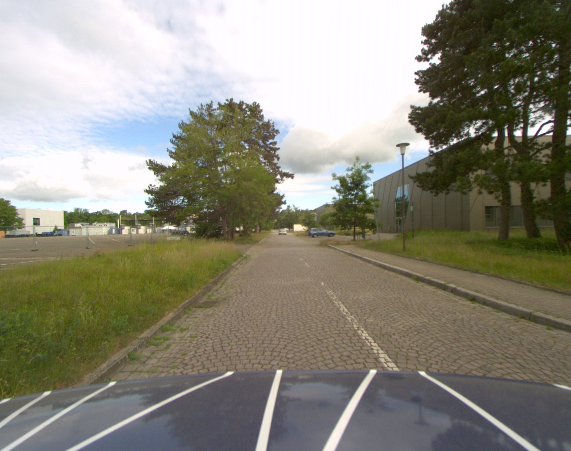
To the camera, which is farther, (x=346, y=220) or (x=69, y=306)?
(x=346, y=220)

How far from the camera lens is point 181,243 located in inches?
526

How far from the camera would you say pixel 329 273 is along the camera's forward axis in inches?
385

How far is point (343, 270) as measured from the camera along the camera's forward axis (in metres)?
10.7

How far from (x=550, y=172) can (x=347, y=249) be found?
35.3ft

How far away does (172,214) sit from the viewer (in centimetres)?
3398

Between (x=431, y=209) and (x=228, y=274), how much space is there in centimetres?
3175

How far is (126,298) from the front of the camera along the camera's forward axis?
5.78 m

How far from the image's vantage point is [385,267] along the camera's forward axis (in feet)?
35.9

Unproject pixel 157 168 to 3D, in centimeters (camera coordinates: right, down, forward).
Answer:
(-1642, -722, 3540)

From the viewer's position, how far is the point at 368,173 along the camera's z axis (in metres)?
25.5

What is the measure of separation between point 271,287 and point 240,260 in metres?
7.08

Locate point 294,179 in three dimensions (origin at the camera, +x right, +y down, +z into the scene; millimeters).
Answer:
(1286, -6878, 41645)

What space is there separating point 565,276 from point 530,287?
82 centimetres

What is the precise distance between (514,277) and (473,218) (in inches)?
944

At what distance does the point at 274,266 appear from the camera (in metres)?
11.9

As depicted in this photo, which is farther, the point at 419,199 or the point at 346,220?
the point at 419,199

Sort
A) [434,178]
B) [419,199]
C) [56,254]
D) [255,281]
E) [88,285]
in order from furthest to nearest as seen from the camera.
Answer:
[419,199]
[56,254]
[434,178]
[255,281]
[88,285]

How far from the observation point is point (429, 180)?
54.5ft

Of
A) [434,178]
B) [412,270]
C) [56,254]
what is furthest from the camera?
[56,254]

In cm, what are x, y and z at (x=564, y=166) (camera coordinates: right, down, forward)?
(1104, -231, 1128)

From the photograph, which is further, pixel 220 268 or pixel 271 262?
pixel 271 262

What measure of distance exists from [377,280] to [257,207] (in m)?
22.4
